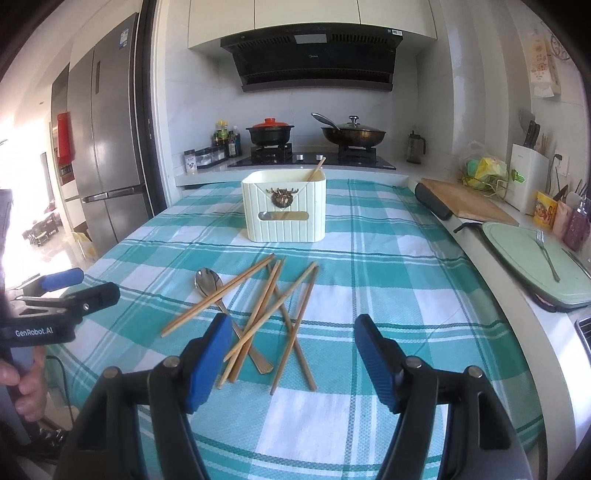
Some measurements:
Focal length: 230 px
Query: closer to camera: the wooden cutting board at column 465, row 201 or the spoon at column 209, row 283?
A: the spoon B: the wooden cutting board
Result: A: the spoon
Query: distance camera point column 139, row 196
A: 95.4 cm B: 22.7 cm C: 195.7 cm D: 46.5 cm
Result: A: 95.4 cm
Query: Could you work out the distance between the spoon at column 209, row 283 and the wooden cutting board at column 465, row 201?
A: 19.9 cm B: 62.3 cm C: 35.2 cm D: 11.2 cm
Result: B: 62.3 cm
